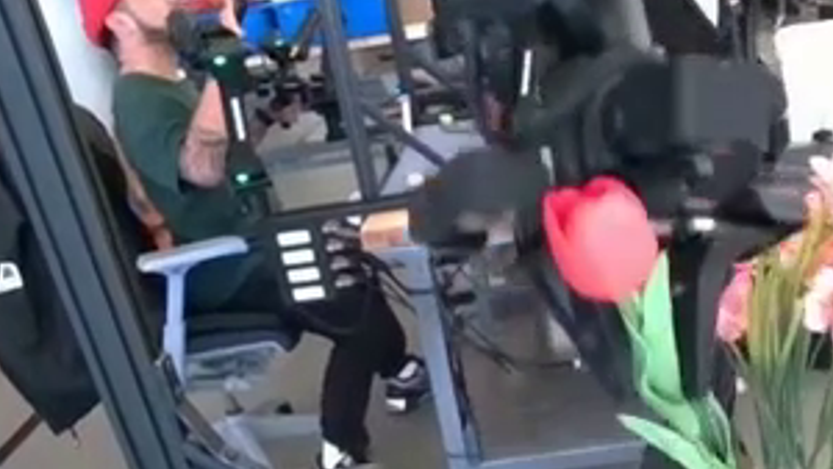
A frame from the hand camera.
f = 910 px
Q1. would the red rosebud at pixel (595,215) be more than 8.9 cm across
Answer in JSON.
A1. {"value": false}

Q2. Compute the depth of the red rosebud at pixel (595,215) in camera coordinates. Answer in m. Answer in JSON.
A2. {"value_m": 0.355}

